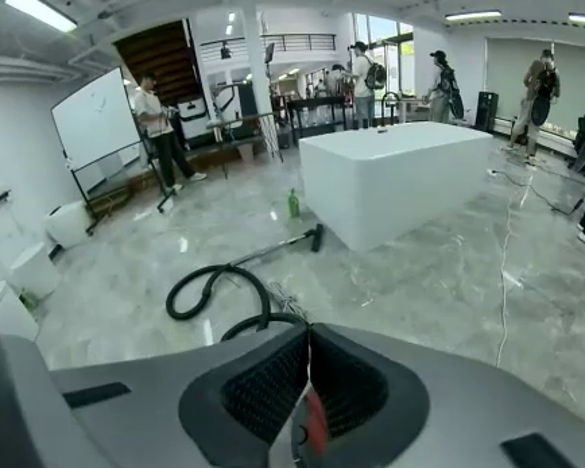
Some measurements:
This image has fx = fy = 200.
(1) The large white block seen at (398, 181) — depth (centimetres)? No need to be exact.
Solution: 98 cm.
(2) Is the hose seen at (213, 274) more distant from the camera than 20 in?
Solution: Yes
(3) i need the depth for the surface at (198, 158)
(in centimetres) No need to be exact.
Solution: It's about 340 cm away.
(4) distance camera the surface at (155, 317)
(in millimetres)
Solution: Around 1039 mm.
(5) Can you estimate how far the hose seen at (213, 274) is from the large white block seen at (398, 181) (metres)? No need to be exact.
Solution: Around 1.18 m.
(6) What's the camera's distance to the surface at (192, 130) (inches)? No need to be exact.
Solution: Roughly 148 in.
